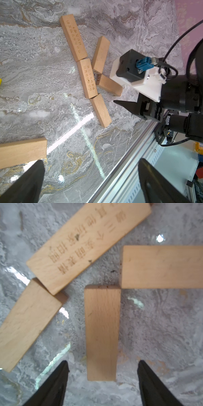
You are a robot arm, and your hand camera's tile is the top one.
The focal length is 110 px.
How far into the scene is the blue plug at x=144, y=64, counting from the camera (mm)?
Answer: The depth is 142 mm.
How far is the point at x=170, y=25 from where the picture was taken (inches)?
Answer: Around 19.0 in.
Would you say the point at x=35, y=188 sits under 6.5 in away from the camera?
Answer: Yes
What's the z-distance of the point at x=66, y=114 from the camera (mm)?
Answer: Roughly 222 mm from the viewpoint.
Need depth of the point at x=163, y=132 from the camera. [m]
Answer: I'd say 0.470 m.
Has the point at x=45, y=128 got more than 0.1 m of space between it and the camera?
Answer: Yes
